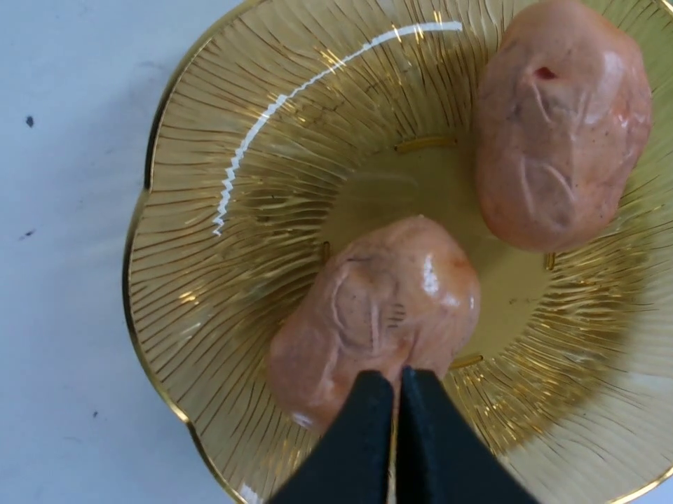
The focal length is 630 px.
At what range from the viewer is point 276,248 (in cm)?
26.7

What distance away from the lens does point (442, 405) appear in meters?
0.10

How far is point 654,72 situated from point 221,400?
0.707 feet

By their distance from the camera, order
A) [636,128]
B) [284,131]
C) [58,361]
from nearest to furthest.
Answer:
[636,128]
[284,131]
[58,361]

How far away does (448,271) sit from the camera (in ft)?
0.72

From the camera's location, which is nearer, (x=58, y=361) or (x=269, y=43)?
(x=269, y=43)

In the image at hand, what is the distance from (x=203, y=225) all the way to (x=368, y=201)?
0.228 feet

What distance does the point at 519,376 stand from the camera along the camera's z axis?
11.03 inches

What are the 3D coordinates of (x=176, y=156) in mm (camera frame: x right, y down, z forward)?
(-57, -34, 231)

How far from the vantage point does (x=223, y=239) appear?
0.832ft

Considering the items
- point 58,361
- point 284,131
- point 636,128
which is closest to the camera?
point 636,128

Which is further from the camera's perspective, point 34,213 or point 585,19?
point 34,213

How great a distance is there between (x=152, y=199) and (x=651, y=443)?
22.5 centimetres

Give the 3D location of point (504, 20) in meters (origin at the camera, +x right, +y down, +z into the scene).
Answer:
(0.064, -0.088, 0.238)

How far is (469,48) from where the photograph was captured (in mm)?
245

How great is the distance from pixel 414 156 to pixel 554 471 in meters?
0.15

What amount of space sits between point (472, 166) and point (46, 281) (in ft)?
0.62

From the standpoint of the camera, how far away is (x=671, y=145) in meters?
0.25

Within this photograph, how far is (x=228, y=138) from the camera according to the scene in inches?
9.34

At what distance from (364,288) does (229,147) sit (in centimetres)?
7.4

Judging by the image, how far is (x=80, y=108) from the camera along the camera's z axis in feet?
0.90

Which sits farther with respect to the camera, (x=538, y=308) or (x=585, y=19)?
(x=538, y=308)

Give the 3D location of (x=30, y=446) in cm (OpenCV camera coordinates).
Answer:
(-13.4, 8.6, 28.9)
